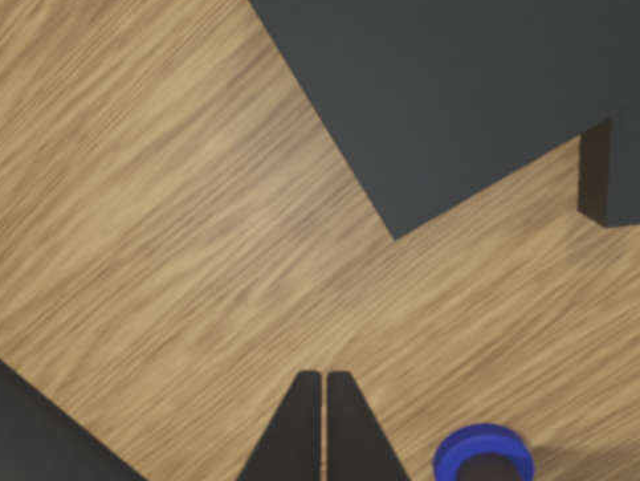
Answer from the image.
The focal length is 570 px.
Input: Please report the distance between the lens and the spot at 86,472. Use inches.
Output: 22.3
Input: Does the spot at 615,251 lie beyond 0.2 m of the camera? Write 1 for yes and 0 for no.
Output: 1
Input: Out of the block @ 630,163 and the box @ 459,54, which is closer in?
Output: box
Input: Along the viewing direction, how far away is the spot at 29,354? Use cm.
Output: 48.9
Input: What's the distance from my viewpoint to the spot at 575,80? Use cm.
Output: 32.7
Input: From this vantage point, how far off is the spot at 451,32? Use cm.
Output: 31.8
